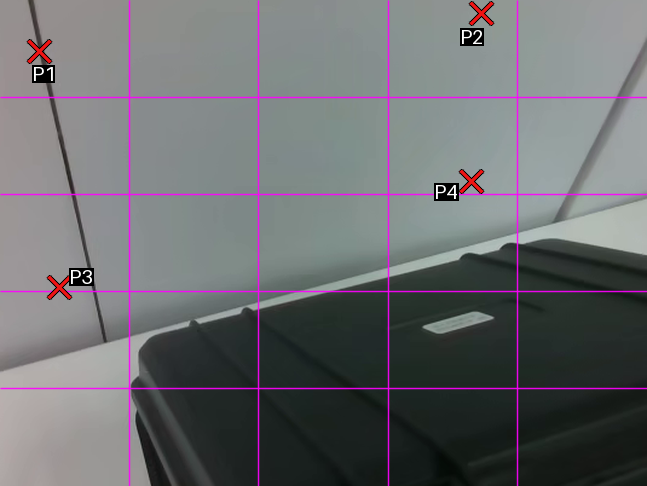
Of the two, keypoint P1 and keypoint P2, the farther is keypoint P2.
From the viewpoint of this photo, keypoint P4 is 56.6 centimetres away.
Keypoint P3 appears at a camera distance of 47.4 centimetres.
